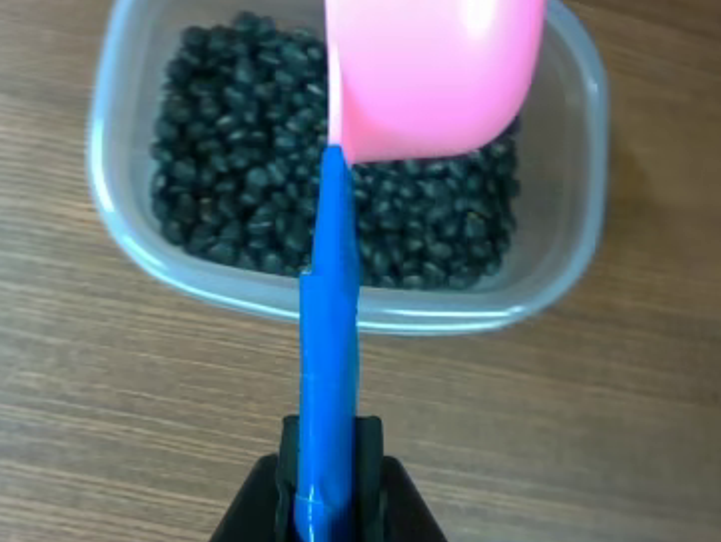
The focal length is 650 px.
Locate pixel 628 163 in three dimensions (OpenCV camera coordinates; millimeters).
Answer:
(122, -50, 300)

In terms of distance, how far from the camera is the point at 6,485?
23.5 centimetres

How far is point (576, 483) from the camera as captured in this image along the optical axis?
28.1 cm

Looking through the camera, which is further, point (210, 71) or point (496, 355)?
point (496, 355)

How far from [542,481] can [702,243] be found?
0.133 meters

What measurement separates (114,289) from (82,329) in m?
0.019

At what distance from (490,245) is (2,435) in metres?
0.194

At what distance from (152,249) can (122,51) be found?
0.197 ft

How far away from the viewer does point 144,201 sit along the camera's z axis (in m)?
0.201

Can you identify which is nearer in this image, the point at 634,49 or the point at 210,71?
the point at 210,71

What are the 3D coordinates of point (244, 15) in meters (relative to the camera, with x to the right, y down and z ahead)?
(-0.041, -0.091, 0.225)

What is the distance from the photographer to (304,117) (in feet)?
0.779

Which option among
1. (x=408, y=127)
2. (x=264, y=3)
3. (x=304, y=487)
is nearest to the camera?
(x=304, y=487)

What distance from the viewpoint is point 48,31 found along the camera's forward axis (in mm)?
252

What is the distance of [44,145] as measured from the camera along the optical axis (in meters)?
0.248

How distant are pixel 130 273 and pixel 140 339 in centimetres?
2.6

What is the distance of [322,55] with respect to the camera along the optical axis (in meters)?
0.239

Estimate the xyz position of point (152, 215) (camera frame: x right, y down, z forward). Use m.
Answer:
(-0.069, -0.019, 0.212)

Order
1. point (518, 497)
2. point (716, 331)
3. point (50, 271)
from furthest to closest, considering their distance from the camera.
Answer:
point (716, 331)
point (518, 497)
point (50, 271)

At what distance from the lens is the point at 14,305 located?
0.790 ft

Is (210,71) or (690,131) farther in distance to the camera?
(690,131)

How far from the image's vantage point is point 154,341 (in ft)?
0.821

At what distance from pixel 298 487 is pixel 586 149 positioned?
0.172 metres
